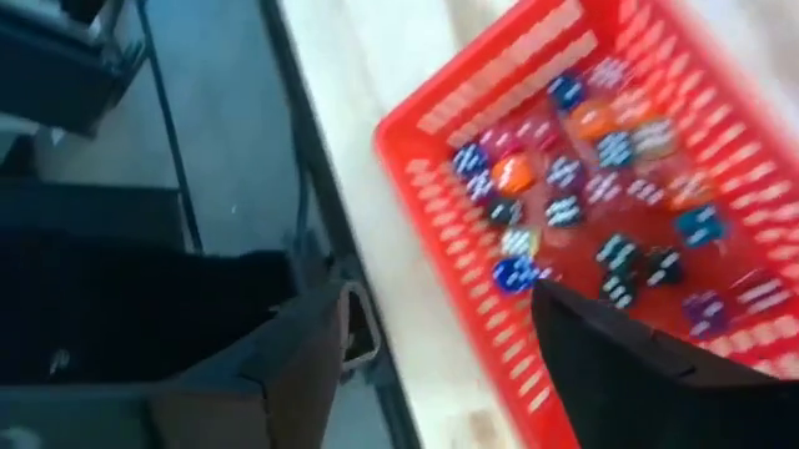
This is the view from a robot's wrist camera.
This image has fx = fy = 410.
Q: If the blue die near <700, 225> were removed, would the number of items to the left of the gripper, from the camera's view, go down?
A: no
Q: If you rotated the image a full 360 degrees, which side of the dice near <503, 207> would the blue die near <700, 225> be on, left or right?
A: right
